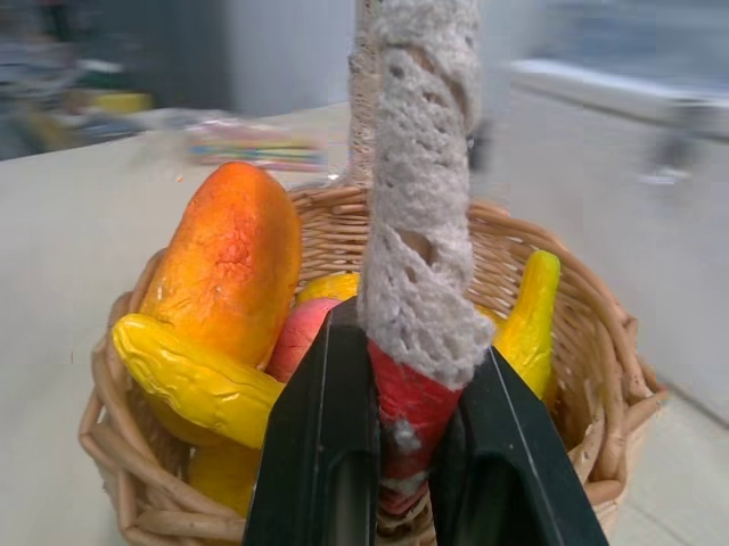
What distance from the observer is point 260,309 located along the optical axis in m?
0.166

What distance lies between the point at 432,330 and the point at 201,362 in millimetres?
85

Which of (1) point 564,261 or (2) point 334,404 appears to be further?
(1) point 564,261

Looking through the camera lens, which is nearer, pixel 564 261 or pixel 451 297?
pixel 451 297

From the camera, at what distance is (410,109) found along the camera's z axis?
0.061 meters

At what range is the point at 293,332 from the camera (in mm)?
209

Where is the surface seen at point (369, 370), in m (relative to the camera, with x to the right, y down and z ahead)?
(0.002, 0.014, 0.063)

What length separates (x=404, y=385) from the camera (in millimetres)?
61

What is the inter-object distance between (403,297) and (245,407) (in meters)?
0.079

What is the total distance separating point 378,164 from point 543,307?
0.430 ft

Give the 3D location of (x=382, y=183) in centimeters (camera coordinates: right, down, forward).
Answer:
(0.3, -1.2, 6.3)

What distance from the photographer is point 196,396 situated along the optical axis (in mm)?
125

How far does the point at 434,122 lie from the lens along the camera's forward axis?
0.061m

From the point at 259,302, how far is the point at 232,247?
2.2 cm

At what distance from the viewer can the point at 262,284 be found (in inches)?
6.67

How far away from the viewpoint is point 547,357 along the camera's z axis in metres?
0.169

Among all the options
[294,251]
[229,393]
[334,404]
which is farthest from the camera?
[294,251]

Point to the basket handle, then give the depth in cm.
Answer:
(416, 217), 6.0 cm
